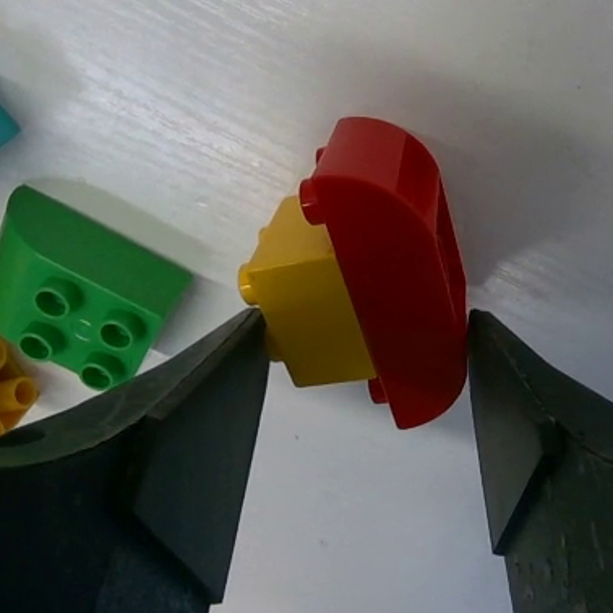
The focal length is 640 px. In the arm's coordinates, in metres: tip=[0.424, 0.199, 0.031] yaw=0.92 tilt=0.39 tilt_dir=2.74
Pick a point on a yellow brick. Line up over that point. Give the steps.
Yellow brick: pixel (291, 278)
Going straight down, the gripper lands at: (365, 323)
Offset right in the picture ~ -0.012 m
Offset up in the picture ~ 0.021 m
Picture right, in the arm's axes = (cos(yaw), sin(yaw)) = (cos(0.92), sin(0.92)) = (0.606, 0.796)
Picture up, in the arm's axes = (-sin(yaw), cos(yaw)) = (-0.796, 0.606)
Move = offset right * picture right + offset up * picture up = -0.012 * (0.606, 0.796) + 0.021 * (-0.796, 0.606) = (-0.024, 0.003) m
Target = tip + move = (0.424, 0.199) + (-0.024, 0.003) = (0.400, 0.202) m
Length of the move = sqrt((-0.024)**2 + 0.003**2) = 0.024 m
Already lined up (within 0.02 m)? 0.024 >= 0.02, so no
